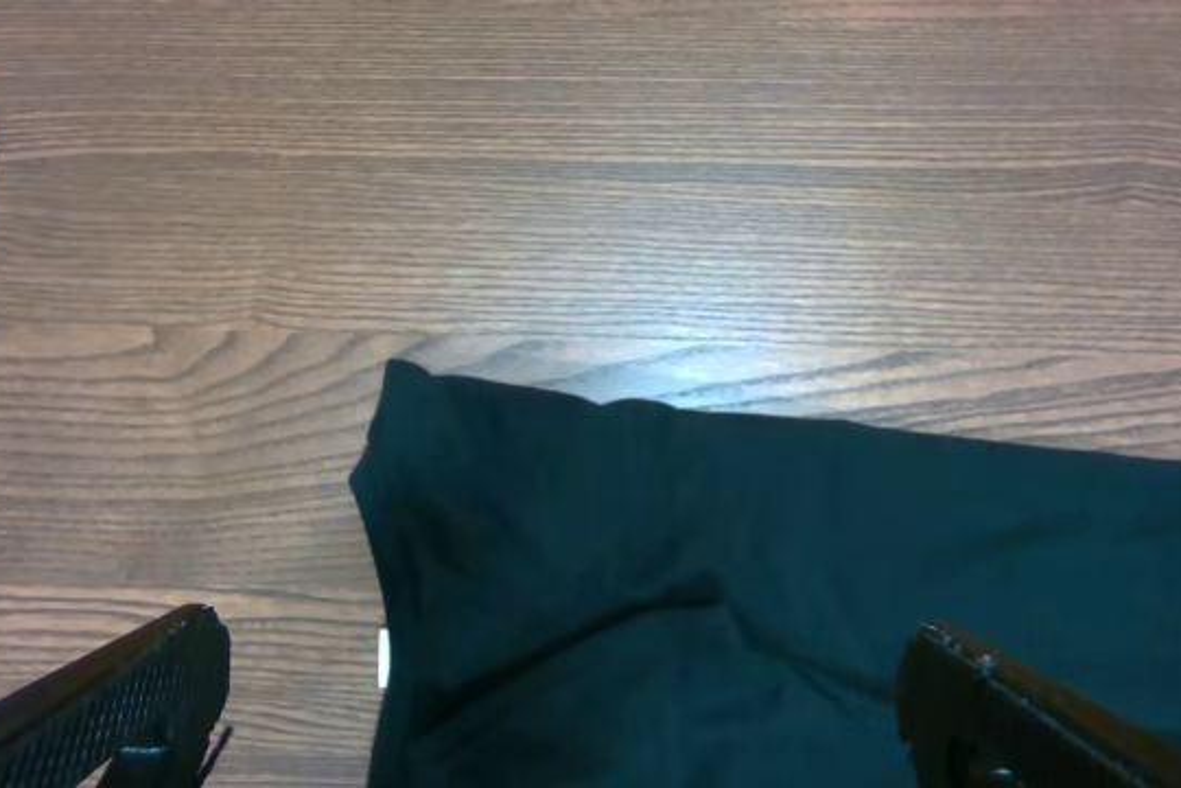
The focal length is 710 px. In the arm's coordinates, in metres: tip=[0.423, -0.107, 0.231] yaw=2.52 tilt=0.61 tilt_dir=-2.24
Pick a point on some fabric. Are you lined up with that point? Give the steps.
Fabric: pixel (665, 572)
Going straight down, the gripper lands at: (547, 548)
Gap right in the image ≈ 0.054 m
Gap up in the image ≈ -0.010 m
Image right, in the arm's axes = (cos(yaw), sin(yaw)) = (cos(2.52), sin(2.52)) = (-0.813, 0.582)
Image up, in the arm's axes = (-sin(yaw), cos(yaw)) = (-0.582, -0.813)
Move = gap right * image right + gap up * image up = 0.054 * (-0.813, 0.582) + (-0.010) * (-0.582, -0.813) = (-0.038, 0.040) m
Target = tip + move = (0.423, -0.107) + (-0.038, 0.040) = (0.385, -0.067) m
Length of the move = sqrt((-0.038)^2 + 0.040^2) = 0.055 m
Lined up (within 0.02 m)? 0.055 >= 0.02, so no
